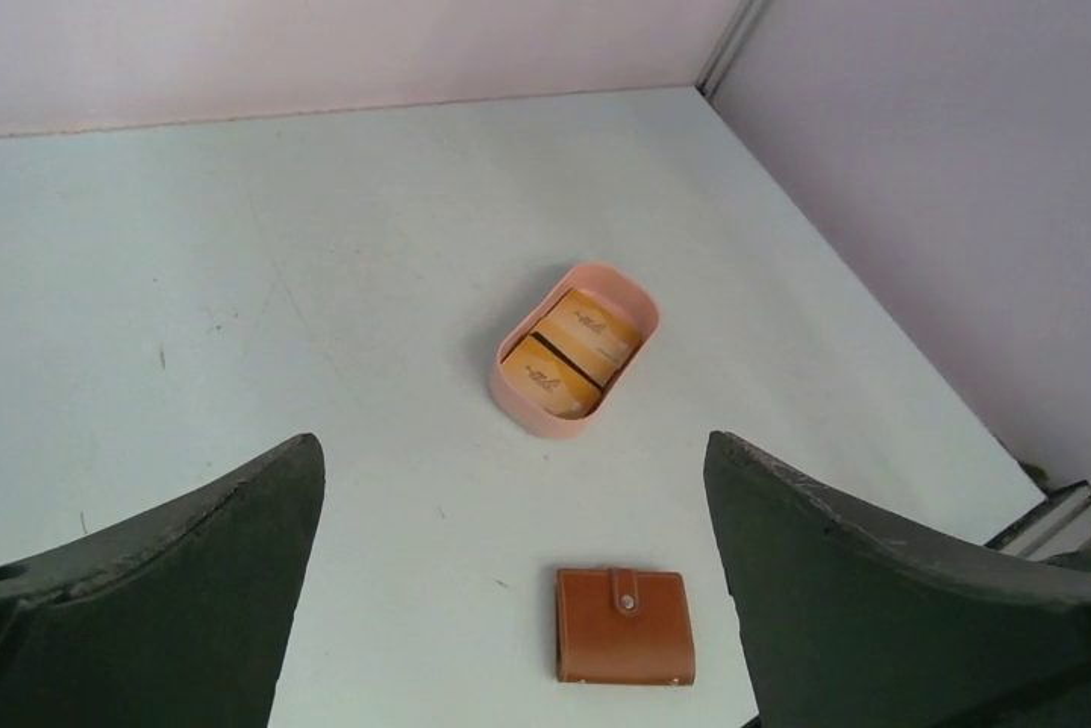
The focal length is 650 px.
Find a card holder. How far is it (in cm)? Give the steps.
Pixel: (626, 643)
Endpoints: (625, 569), (625, 684)
Apparent size = 684 - 569 = 115 px
Physical size ≈ 7.9 cm
Depth = focal length * physical size / apparent size = 650 * 7.9 / 115 = 44.7 cm
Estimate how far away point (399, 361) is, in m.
0.57
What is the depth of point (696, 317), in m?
0.70
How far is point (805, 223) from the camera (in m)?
0.85
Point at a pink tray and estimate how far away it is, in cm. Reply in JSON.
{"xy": [590, 276], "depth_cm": 64.9}
